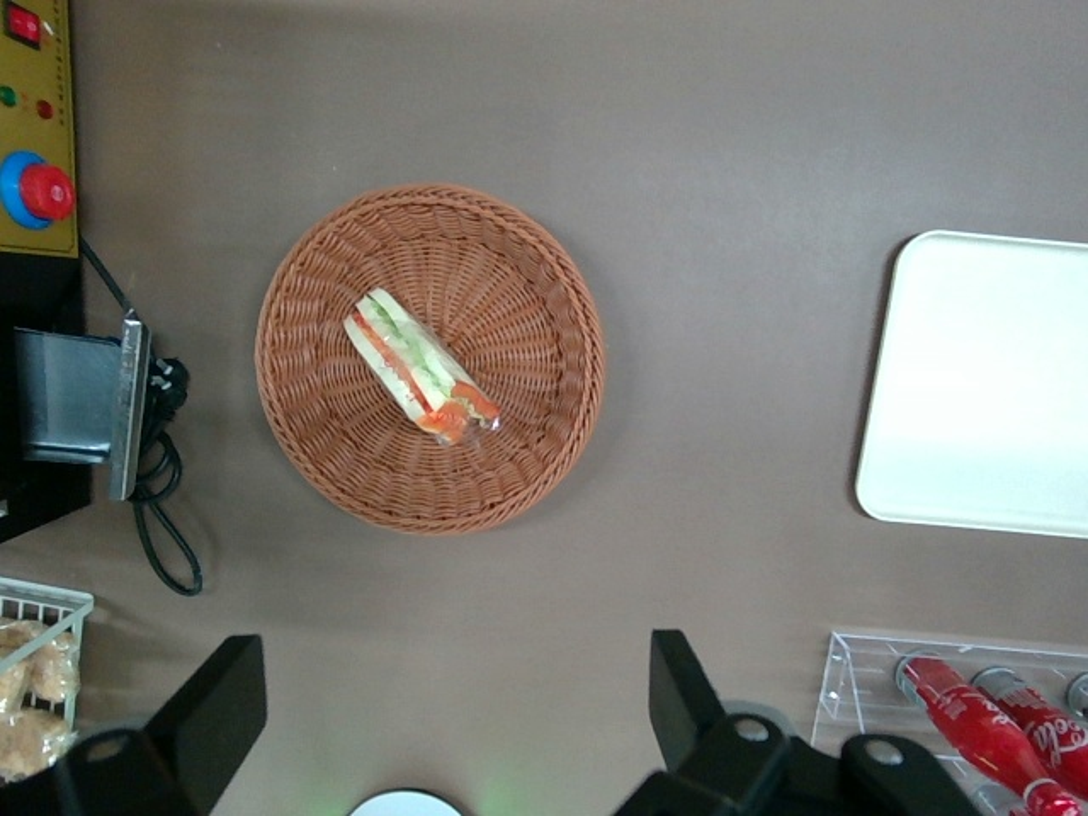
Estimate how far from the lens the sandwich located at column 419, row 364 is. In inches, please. It's about 20 inches away.
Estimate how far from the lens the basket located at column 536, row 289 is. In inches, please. It's about 23 inches away.
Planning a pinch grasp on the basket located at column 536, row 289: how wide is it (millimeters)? Maybe 293 millimeters.
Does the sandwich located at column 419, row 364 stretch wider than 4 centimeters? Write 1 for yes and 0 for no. 1
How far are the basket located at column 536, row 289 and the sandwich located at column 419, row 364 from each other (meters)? Straight line: 0.13 meters.
